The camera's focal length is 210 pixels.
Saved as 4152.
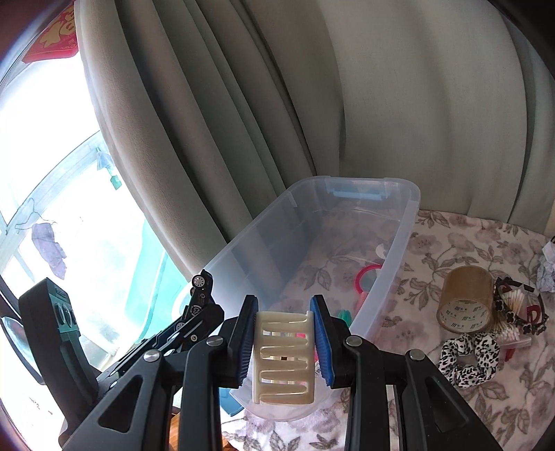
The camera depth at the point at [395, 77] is 22 cm.
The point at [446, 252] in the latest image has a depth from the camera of 31 cm.
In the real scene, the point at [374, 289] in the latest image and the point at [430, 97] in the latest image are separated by 33 cm, point to point.
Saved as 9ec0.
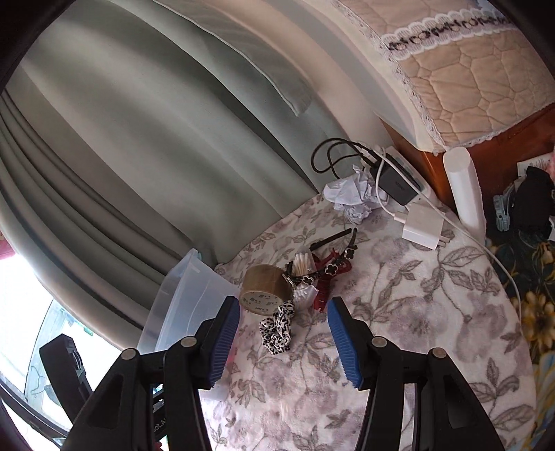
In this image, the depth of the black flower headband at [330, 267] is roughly 27 cm.
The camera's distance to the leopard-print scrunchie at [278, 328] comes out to 29 cm.
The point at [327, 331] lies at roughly 27 cm from the camera.
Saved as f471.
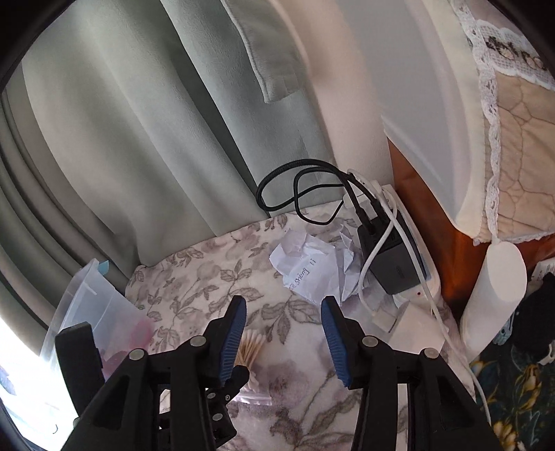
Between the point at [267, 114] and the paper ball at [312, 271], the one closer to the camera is the paper ball at [312, 271].
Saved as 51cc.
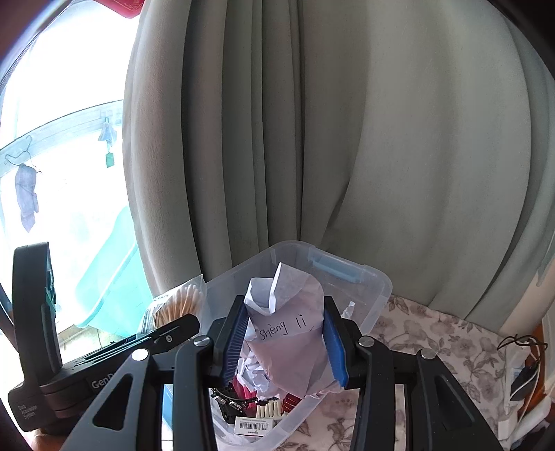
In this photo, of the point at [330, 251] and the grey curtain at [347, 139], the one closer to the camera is the grey curtain at [347, 139].
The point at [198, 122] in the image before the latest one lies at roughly 22 cm from the camera.
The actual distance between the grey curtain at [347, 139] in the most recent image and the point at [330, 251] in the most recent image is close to 24 cm.
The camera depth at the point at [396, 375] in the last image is 6 cm.
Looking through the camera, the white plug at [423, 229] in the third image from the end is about 22 cm away.
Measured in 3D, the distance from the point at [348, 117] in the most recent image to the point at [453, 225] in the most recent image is 25 cm.
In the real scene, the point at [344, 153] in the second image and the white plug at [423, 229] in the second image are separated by 28 cm, point to point.
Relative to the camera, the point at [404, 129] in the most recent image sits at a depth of 24 cm.
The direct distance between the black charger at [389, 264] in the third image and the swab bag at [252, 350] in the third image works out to 17 cm.
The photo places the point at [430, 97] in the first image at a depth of 22 cm.
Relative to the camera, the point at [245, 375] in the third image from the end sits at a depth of 33 cm.
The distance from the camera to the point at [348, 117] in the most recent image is 30 cm.
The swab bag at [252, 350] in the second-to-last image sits 22 cm from the camera.
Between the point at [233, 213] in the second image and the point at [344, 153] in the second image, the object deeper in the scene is the point at [233, 213] in the second image.
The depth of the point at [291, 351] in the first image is 10 cm.
